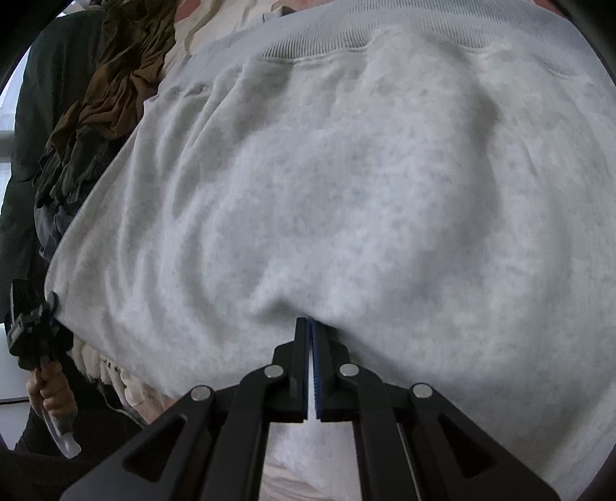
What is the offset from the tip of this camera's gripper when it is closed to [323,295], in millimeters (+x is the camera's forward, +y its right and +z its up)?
(-18, 7, 21)

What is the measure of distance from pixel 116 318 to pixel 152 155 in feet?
0.53

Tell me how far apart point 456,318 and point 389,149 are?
84 mm

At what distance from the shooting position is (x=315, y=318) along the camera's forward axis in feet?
0.37

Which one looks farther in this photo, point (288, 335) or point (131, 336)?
point (131, 336)

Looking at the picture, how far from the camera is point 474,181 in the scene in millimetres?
79

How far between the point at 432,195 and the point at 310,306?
0.250 feet

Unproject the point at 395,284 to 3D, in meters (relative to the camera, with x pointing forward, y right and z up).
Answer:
(0.095, 0.037, -0.010)

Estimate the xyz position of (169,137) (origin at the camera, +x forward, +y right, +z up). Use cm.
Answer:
(16.3, -12.3, 11.1)

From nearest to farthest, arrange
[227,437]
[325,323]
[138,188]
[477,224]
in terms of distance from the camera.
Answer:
[227,437]
[477,224]
[325,323]
[138,188]

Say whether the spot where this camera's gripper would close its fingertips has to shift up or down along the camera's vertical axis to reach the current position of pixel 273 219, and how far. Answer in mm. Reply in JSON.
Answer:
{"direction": "up", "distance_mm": 59}

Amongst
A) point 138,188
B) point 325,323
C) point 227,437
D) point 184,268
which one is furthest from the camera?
point 138,188

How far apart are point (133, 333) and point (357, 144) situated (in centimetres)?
22.4

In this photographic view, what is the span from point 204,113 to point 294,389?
7.79 inches

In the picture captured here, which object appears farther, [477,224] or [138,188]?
[138,188]

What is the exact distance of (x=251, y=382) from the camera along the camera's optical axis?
71 millimetres

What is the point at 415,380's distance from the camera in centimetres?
9.4

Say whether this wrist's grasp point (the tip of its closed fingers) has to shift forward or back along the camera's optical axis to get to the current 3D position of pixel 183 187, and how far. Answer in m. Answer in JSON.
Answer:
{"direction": "forward", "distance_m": 0.025}

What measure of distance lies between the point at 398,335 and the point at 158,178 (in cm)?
21.7

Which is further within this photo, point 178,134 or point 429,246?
point 178,134

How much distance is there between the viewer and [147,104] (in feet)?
0.63

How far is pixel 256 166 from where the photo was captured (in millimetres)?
131

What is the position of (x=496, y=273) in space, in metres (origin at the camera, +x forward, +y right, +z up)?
(0.079, 0.082, -0.005)

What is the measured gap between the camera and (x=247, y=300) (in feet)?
0.42

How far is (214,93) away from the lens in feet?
0.49

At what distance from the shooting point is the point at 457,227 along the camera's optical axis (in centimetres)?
8.4

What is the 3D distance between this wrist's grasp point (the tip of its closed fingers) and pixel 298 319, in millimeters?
15
